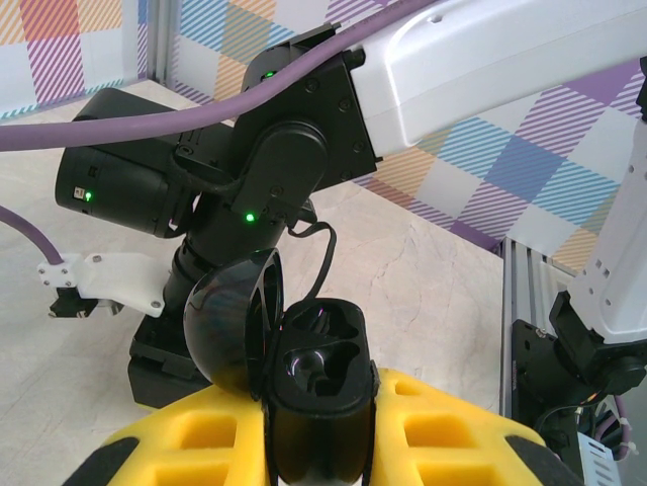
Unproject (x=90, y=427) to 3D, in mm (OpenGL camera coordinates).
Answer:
(-172, -139, -297)

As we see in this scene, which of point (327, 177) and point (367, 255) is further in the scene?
point (367, 255)

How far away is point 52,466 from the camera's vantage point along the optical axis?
27.3 centimetres

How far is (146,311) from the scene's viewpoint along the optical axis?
0.259m

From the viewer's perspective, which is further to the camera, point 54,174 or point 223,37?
point 223,37

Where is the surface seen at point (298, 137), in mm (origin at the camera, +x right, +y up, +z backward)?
(-8, 48, -177)

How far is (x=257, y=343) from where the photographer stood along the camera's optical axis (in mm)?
80

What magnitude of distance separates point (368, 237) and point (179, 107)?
0.404 meters

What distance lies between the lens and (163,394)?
0.274m

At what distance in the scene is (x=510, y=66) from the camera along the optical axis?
0.585ft

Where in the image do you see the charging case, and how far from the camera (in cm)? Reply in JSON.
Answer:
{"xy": [325, 369], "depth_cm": 8.4}

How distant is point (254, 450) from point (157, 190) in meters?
0.182

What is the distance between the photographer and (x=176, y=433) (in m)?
0.065

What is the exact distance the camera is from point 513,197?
673mm

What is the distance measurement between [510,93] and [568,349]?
323 millimetres

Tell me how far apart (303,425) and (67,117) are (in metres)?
0.654

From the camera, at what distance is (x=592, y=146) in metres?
0.590

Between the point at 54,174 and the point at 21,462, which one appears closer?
the point at 21,462
